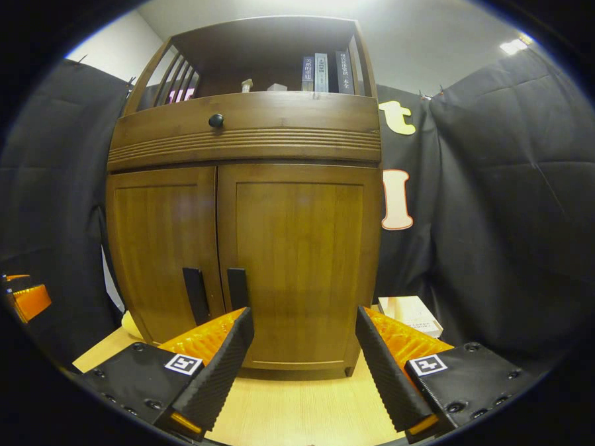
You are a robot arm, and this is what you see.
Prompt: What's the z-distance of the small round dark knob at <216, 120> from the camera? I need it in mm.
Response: 298 mm

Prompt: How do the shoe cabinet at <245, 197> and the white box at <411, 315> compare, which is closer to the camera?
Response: The shoe cabinet

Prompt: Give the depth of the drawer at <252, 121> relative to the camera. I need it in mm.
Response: 319 mm

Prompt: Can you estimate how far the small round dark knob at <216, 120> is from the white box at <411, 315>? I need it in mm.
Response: 825 mm

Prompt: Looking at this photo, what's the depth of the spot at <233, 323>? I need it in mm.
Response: 122 mm

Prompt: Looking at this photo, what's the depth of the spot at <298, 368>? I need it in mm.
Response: 429 mm

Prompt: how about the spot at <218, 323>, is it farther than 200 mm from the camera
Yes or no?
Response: No

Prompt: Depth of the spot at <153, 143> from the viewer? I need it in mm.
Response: 314 mm

